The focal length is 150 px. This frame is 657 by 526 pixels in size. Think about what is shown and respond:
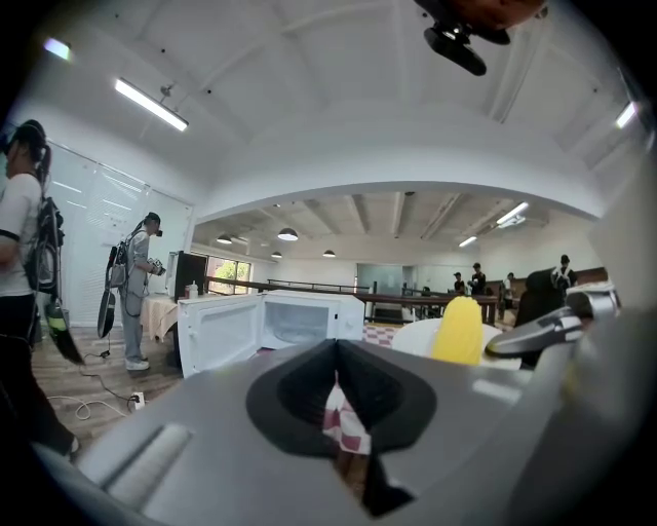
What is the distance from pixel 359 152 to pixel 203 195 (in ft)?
9.629

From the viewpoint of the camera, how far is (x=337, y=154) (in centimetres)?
161.2

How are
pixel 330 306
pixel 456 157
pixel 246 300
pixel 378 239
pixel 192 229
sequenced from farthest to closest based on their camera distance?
1. pixel 378 239
2. pixel 192 229
3. pixel 456 157
4. pixel 330 306
5. pixel 246 300

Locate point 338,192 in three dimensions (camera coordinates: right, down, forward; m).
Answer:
(0.091, -0.828, 1.704)

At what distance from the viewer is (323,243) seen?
15.828 feet

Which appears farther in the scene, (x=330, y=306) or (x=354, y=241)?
(x=354, y=241)

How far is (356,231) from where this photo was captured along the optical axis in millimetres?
4709

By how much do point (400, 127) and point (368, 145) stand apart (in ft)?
1.543

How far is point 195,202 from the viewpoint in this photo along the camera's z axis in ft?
7.444

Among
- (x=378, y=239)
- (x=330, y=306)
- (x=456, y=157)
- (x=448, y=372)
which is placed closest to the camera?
(x=448, y=372)

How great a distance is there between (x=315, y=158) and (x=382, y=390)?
2.146 metres

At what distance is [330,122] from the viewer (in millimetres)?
1660

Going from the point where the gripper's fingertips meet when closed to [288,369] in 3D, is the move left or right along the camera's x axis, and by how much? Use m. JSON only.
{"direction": "left", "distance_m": 0.027}

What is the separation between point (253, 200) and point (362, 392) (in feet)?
7.943

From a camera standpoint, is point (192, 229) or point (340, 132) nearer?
point (340, 132)

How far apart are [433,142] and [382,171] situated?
0.719 metres

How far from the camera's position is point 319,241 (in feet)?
15.872

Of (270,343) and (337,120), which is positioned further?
(337,120)

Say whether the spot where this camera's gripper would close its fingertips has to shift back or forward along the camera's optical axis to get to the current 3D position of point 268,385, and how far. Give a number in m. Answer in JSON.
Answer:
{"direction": "back", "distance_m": 0.059}

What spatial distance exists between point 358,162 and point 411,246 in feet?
11.798

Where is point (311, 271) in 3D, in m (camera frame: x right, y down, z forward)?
(-0.584, 0.244, 4.784)

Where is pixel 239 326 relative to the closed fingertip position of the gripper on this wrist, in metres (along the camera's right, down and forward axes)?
(-0.334, 0.171, 0.382)

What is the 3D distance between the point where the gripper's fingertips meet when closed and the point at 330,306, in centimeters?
52.8

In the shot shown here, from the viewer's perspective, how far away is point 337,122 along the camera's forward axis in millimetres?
1626

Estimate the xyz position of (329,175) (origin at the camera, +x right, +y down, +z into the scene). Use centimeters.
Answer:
(-1.5, -101.1, 162.6)

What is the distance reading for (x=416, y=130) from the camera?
1.313m

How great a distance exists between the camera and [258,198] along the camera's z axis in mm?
1960
